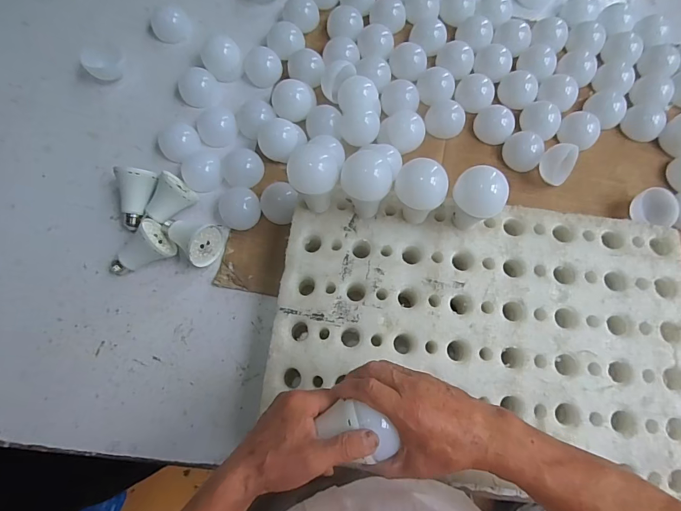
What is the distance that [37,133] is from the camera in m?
0.691

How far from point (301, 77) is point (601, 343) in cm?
62.4

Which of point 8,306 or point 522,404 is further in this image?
point 8,306

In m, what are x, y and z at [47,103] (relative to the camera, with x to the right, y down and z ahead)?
(-0.515, -0.267, 0.716)

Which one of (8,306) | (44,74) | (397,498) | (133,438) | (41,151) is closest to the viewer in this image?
(397,498)

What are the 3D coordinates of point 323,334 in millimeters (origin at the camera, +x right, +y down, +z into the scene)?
(-22, 104, 516)

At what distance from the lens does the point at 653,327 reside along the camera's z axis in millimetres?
521

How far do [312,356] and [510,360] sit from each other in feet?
0.854

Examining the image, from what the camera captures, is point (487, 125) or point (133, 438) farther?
point (487, 125)

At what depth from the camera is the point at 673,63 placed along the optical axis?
70.1 cm

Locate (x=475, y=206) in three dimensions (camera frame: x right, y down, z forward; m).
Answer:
(0.168, -0.060, 0.493)

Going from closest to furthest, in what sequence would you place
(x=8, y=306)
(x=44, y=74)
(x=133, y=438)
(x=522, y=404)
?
(x=522, y=404) < (x=133, y=438) < (x=8, y=306) < (x=44, y=74)

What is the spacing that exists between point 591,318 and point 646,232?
0.524 feet

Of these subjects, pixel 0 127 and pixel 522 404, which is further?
pixel 0 127

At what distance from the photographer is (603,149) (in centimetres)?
69.1

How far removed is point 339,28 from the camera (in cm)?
73.4

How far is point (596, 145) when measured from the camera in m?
0.695

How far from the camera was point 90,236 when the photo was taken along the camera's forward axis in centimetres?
63.7

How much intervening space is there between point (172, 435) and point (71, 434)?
0.464ft

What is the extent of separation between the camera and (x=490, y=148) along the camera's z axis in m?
0.677

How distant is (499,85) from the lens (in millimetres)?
714

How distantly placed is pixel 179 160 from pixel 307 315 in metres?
0.346

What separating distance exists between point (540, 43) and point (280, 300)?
65.3cm
